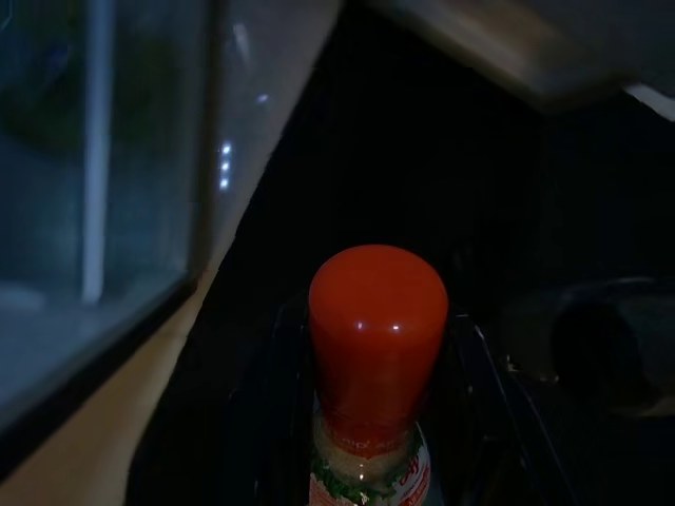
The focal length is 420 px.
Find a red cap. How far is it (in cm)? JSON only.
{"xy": [378, 299], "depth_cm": 7.0}
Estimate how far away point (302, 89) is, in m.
0.568
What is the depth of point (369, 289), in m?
0.071
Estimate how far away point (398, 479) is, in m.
0.092
